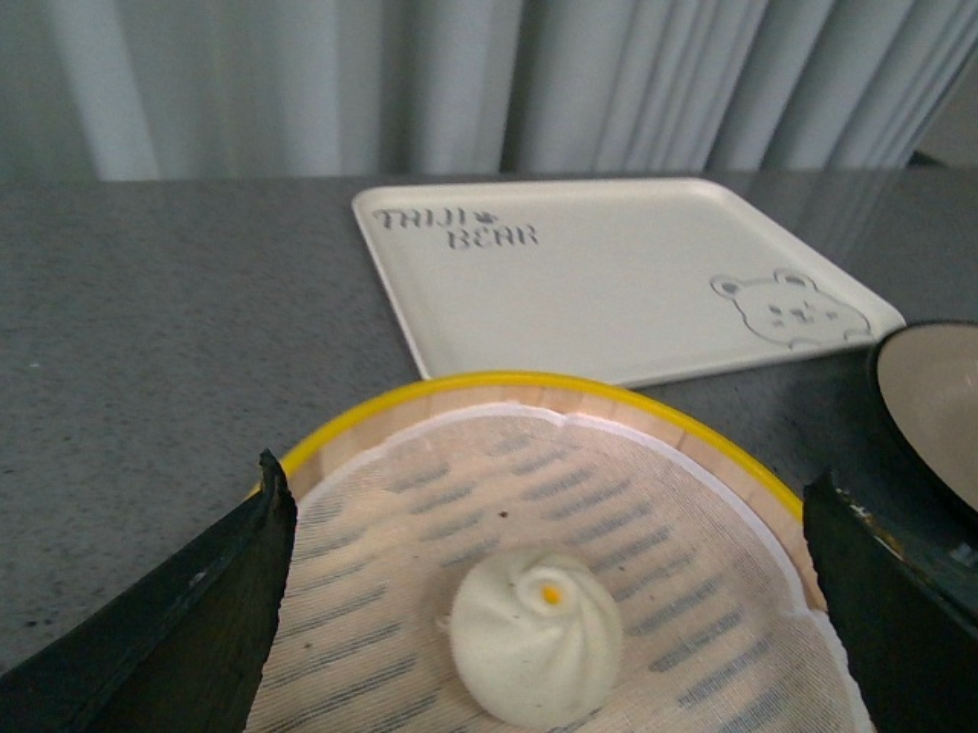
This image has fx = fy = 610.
Would the test x < width / 2 evaluate to true for the matte cream tray at (x=667, y=275)?
=> No.
Is it true that the part of the matte cream tray at (x=667, y=275) is anywhere but the left half of the image?
=> Yes.
